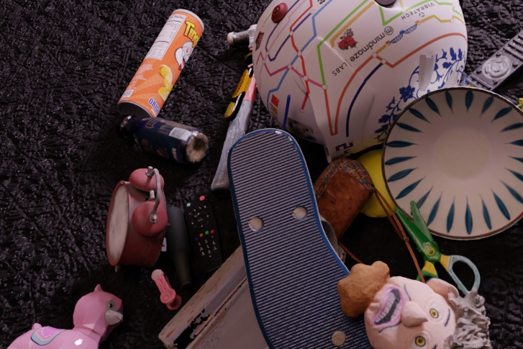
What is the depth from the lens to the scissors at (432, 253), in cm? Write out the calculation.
Edges: (396, 209), (474, 292)
Actual size across the line of sight ≈ 12.7 cm
Size in pixels = √((474 - 396)² + (292 - 209)²) = 114 px
Focal length ≈ 660 px
Distance from the camera = focal length × actual size / size in pixels = 660 × 12.7 / 114 = 73.5 cm
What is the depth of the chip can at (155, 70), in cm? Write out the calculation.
Edges: (191, 12), (133, 115)
Actual size across the line of sight ≈ 19.7 cm
Size in pixels = √((191 - 133)² + (115 - 12)²) = 118 px
Distance from the camera = focal length × actual size / size in pixels = 660 × 19.7 / 118 = 110.2 cm
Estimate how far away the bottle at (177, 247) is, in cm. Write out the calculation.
Edges: (175, 206), (182, 288)
Actual size across the line of sight ≈ 10.8 cm
Size in pixels = √((182 - 175)² + (288 - 206)²) = 82 px
Distance from the camera = focal length × actual size / size in pixels = 660 × 10.8 / 82 = 86.9 cm
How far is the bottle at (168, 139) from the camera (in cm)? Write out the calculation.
Edges: (117, 125), (208, 150)
Actual size across the line of sight ≈ 14.2 cm
Size in pixels = √((208 - 117)² + (150 - 125)²) = 94 px
Distance from the camera = focal length × actual size / size in pixels = 660 × 14.2 / 94 = 99.7 cm
